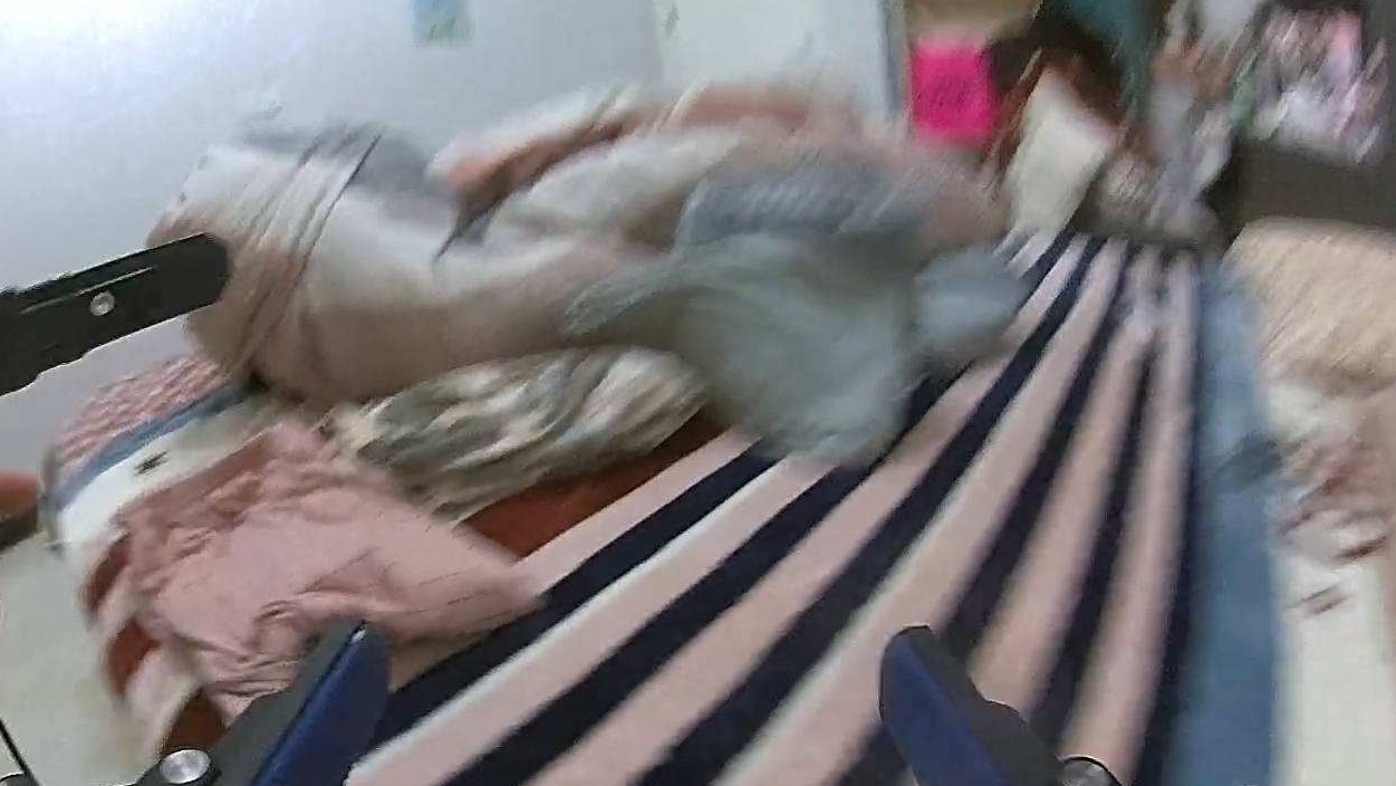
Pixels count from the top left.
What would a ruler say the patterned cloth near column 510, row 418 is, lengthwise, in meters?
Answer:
0.253 meters.
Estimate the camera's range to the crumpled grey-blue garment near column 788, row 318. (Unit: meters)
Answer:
0.536 meters.
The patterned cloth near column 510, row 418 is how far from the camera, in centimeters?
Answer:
52.8 centimeters.
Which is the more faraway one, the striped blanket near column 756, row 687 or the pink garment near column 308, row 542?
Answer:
The pink garment.
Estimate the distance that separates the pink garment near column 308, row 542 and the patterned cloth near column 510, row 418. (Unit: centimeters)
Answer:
19.3 centimeters.
